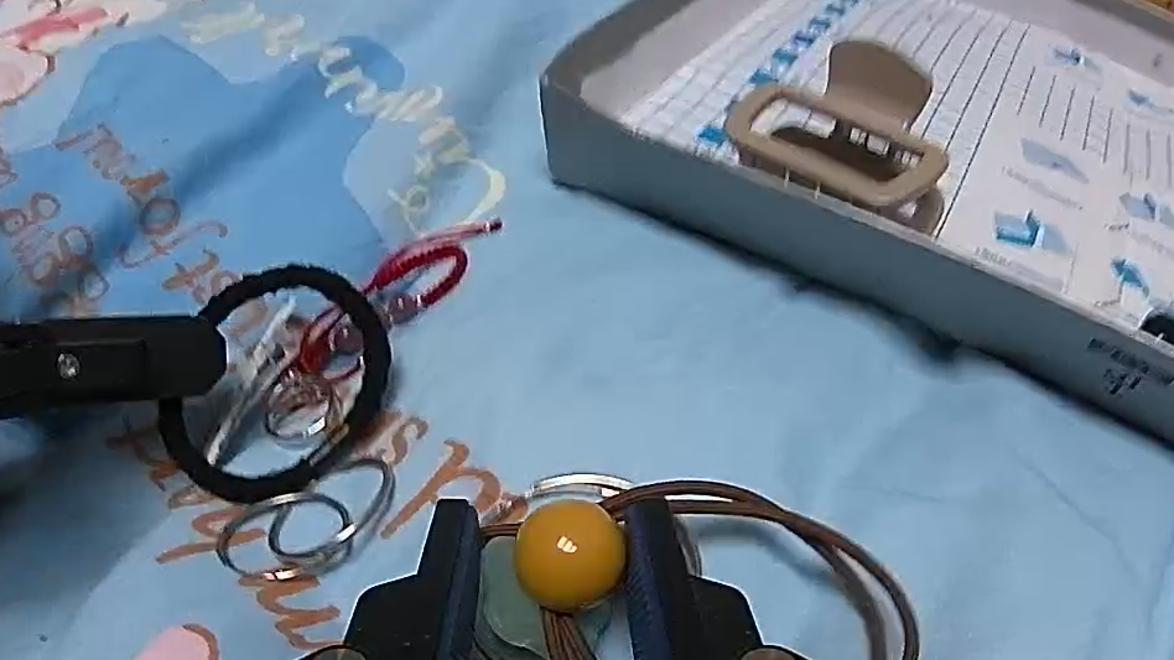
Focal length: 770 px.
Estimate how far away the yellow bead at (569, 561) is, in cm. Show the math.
Actual span ≈ 1.6 cm
Opposite edges: (569, 499), (569, 611)
Apparent span = 611 − 499 = 112 px
Distance from the camera = focal length × actual span ÷ apparent span = 770 × 1.6 ÷ 112 = 11.0 cm
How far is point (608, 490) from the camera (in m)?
0.141
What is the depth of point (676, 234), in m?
0.212
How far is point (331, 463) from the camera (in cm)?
15.0
